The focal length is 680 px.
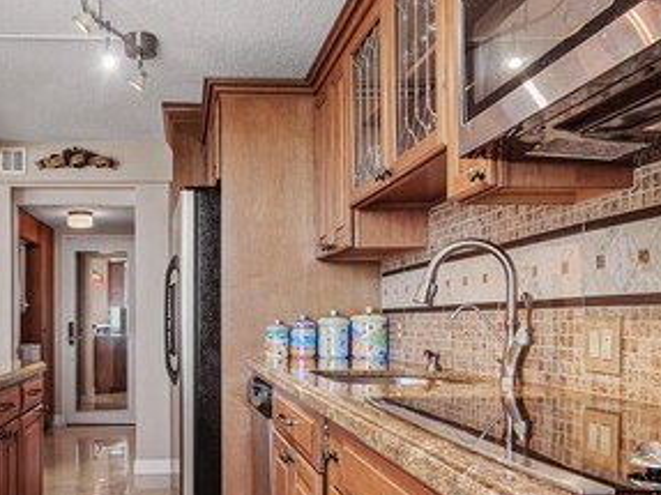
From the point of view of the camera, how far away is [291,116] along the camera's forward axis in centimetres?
340

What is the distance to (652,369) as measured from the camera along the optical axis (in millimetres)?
1557

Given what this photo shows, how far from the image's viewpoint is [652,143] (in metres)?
1.54

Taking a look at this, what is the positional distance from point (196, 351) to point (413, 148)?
61.7 inches

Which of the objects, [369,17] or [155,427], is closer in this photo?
[369,17]

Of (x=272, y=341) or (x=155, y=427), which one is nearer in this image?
(x=272, y=341)

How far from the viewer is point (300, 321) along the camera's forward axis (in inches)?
118

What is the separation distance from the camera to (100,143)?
4787 millimetres

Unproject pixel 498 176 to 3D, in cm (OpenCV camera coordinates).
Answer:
(37, -15, 165)

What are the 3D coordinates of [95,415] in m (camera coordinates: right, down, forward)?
(-2.53, 1.80, 6.80)

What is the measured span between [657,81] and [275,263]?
2.28 meters

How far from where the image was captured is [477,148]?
60.5 inches

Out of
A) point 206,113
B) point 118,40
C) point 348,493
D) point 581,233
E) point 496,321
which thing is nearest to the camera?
point 348,493

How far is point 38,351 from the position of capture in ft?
20.9

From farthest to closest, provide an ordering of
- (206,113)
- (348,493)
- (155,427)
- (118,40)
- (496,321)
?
(155,427), (206,113), (118,40), (496,321), (348,493)

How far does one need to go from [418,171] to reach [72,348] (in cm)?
580

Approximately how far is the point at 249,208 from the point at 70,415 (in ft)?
15.0

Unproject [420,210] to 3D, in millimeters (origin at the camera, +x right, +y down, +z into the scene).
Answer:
(340, -136, 2869)

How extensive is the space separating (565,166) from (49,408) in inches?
241

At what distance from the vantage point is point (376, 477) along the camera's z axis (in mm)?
1229

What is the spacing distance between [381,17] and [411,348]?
133 cm

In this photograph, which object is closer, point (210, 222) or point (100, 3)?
point (100, 3)

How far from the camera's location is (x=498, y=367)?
2198 millimetres
